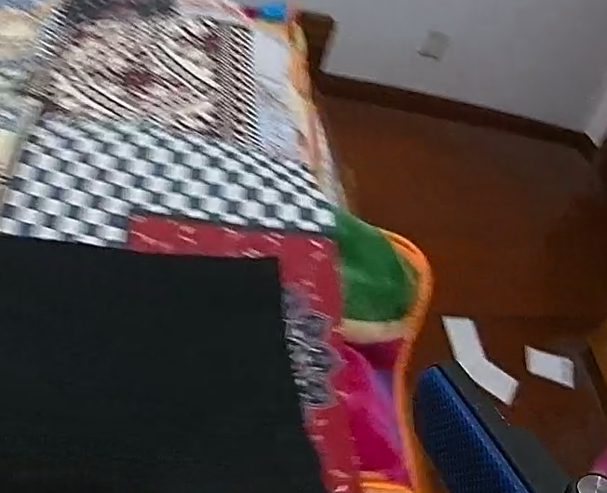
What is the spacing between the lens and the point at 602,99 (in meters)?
2.031

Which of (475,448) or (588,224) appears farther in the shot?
(588,224)

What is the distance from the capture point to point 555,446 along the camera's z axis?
42.59 inches

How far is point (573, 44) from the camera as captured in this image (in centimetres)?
184.1

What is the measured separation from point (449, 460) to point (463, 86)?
1970 mm

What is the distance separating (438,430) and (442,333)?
1151mm

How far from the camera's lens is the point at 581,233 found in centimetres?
168.7

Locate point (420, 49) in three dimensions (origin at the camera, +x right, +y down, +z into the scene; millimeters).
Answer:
(401, -622, 1778)

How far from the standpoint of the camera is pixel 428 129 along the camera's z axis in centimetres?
183.4

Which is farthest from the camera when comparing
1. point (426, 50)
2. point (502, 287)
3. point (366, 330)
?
point (426, 50)

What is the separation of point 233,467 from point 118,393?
0.073 meters

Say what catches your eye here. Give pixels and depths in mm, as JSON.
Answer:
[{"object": "quilt", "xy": [113, 113], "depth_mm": 501}]

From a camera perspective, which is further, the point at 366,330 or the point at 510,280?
the point at 510,280

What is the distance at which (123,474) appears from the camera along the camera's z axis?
0.858ft

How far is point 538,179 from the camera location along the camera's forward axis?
6.021ft

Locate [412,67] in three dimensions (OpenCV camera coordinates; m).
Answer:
(0.379, -0.577, 1.825)

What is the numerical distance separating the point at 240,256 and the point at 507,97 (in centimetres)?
183.4

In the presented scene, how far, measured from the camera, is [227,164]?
48.8 centimetres
